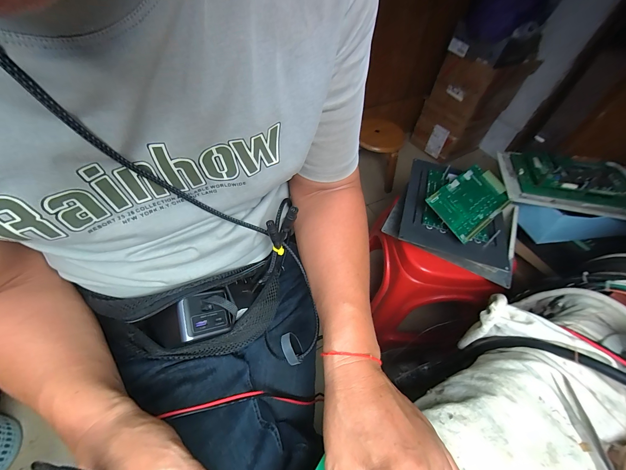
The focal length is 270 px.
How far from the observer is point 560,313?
0.377 m

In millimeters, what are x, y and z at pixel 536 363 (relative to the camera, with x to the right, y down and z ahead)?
(252, 144, 299)

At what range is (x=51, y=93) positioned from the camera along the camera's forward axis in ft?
0.464

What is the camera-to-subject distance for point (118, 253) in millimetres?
251

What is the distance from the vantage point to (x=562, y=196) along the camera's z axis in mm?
576

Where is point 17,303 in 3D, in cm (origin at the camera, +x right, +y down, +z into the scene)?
(-28.1, 6.5, 25.3)

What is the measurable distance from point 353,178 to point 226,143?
161 mm

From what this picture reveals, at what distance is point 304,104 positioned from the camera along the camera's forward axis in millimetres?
212

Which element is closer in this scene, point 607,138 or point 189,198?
point 189,198

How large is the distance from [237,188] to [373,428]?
0.219m

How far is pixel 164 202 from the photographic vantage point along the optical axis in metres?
0.233

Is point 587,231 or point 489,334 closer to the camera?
point 489,334

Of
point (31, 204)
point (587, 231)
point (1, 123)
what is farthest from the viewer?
point (587, 231)

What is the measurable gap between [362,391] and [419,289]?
0.494 meters

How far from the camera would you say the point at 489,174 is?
59.6 centimetres

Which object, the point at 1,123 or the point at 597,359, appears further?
the point at 597,359

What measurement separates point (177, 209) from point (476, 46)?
4.411ft

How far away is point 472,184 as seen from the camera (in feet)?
1.937

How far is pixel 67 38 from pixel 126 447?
0.257 meters

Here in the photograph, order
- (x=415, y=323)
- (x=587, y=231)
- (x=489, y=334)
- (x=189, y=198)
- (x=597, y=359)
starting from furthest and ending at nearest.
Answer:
(x=415, y=323) > (x=587, y=231) > (x=489, y=334) > (x=597, y=359) > (x=189, y=198)

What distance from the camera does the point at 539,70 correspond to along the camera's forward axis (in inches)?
45.33

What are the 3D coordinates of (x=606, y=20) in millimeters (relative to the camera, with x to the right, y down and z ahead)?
(997, -728, 903)

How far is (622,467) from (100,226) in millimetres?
495
